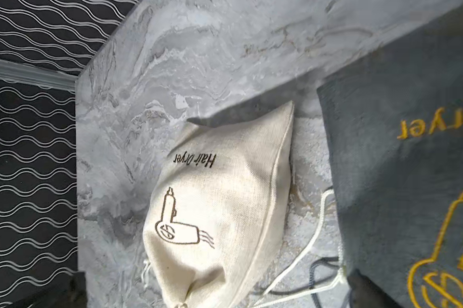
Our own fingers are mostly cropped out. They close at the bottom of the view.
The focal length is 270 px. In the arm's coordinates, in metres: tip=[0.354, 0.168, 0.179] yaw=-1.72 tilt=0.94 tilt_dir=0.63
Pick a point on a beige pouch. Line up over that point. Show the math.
Beige pouch: pixel (214, 221)
Spot straight below the gripper: (348, 241)
Gap right in the image ≈ -0.108 m
Gap up in the image ≈ 0.005 m
Image right, in the arm's axes = (cos(yaw), sin(yaw)) = (cos(-1.72), sin(-1.72)) = (-0.149, -0.989)
Image up, in the arm's axes = (-sin(yaw), cos(yaw)) = (0.989, -0.149)
Move = gap right × image right + gap up × image up = -0.108 × (-0.149, -0.989) + 0.005 × (0.989, -0.149) = (0.021, 0.106) m
Goal = tip + move = (0.354, 0.168) + (0.021, 0.106) = (0.375, 0.274) m
Length of the move = √(0.021² + 0.106²) = 0.108 m
Lined up already (within 0.02 m)? 0.108 ≥ 0.02, so no
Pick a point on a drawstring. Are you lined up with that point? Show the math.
Drawstring: pixel (304, 292)
Spot straight below the gripper: (348, 241)
Gap right in the image ≈ -0.056 m
Gap up in the image ≈ -0.056 m
Image right, in the arm's axes = (cos(yaw), sin(yaw)) = (cos(-1.72), sin(-1.72)) = (-0.149, -0.989)
Image up, in the arm's axes = (-sin(yaw), cos(yaw)) = (0.989, -0.149)
Move = gap right × image right + gap up × image up = -0.056 × (-0.149, -0.989) + (-0.056) × (0.989, -0.149) = (-0.047, 0.064) m
Goal = tip + move = (0.354, 0.168) + (-0.047, 0.064) = (0.307, 0.232) m
Length of the move = √((-0.047)² + 0.064²) = 0.079 m
Lined up (within 0.02 m)? 0.079 ≥ 0.02, so no
